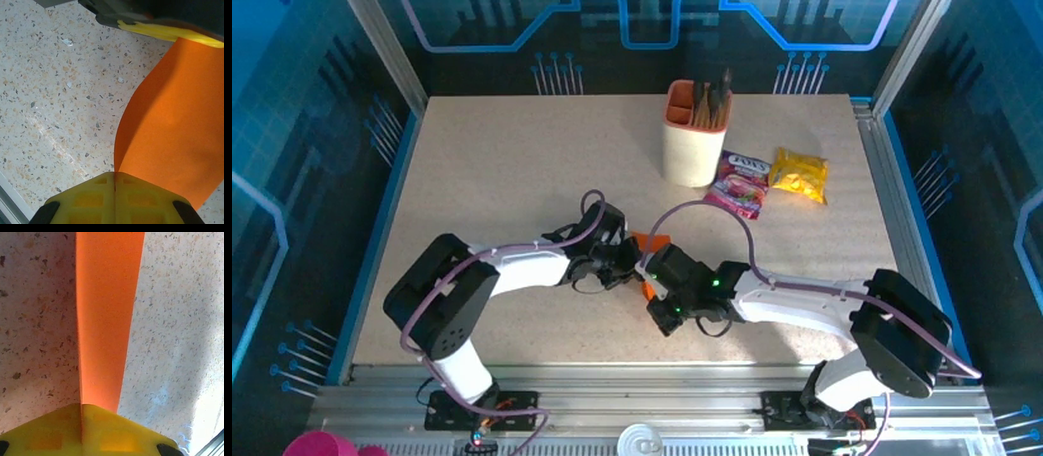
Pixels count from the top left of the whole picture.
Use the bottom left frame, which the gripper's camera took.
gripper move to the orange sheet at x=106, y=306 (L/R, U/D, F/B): right by 1 centimetre; up by 3 centimetres; forward by 5 centimetres
